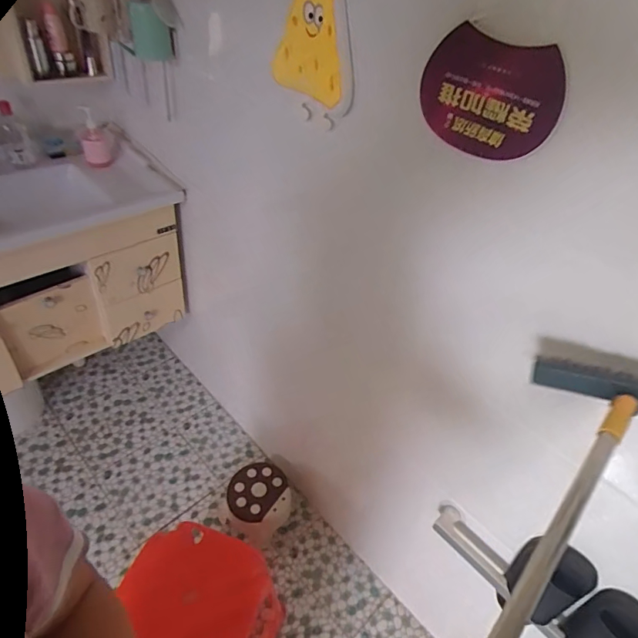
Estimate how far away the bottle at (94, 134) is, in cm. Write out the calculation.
Opposite edges: (88, 107), (91, 165)
Real size ≈ 16.8 cm
Size in pixels = sqrt((91 - 88)^2 + (165 - 107)^2) = 58 px
Focal length ≈ 450 px
Depth = focal length * real size / size in pixels = 450 * 16.8 / 58 = 130.3 cm
